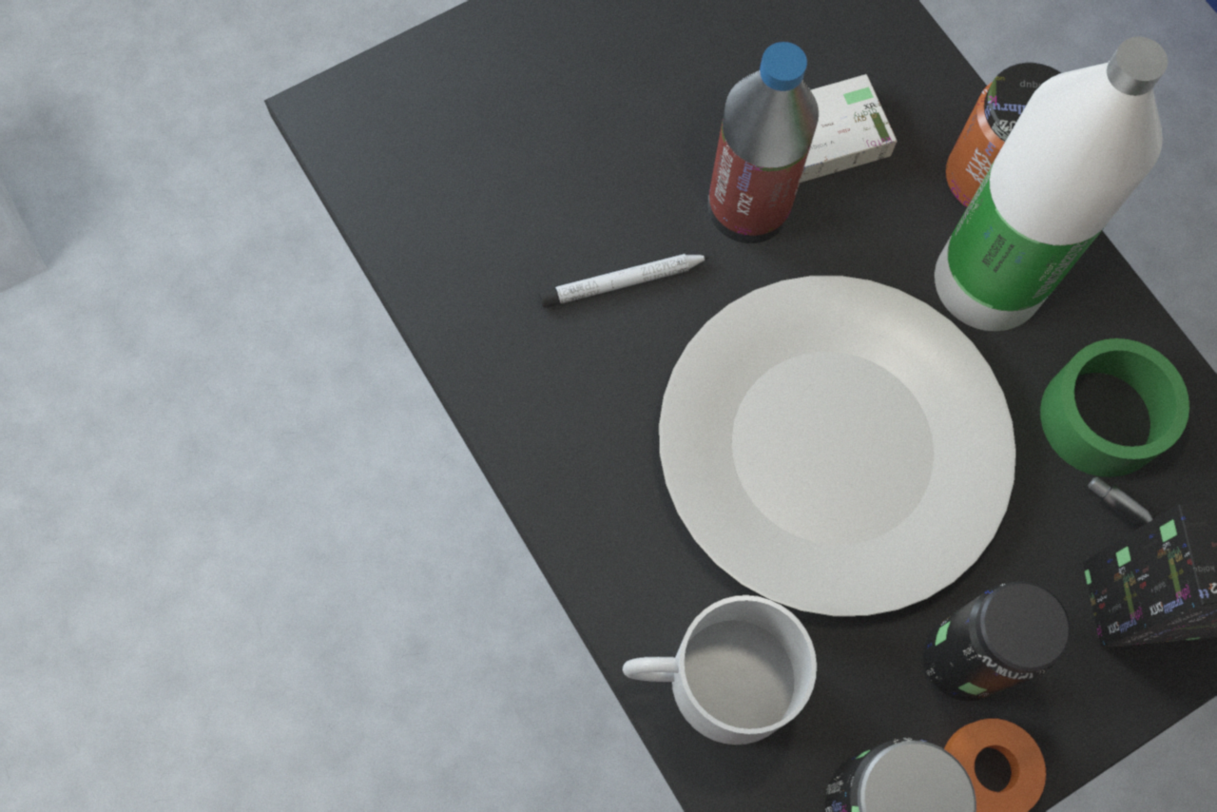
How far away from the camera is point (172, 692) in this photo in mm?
1794

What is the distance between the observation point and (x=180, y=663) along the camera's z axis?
1.807 m

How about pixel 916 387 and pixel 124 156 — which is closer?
pixel 916 387

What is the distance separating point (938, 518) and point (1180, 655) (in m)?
0.199

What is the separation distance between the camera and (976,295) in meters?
1.009

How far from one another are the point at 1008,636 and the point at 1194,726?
45.44 inches

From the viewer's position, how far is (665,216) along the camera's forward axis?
108.1cm

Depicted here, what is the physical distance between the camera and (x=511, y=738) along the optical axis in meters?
1.781

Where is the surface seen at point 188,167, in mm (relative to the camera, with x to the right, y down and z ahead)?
(-650, -369, 2054)

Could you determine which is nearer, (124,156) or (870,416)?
(870,416)

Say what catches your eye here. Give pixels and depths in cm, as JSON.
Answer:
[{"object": "plate", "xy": [837, 445], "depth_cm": 101.5}]

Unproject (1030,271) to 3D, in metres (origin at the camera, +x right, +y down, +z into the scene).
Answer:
(0.301, -0.096, 0.947)

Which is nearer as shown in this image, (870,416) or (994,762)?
(994,762)

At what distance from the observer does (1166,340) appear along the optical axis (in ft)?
3.452

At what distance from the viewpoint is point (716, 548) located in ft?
3.184

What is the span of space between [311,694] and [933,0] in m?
1.460

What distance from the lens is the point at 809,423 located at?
1021 millimetres

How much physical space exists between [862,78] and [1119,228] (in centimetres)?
110.9
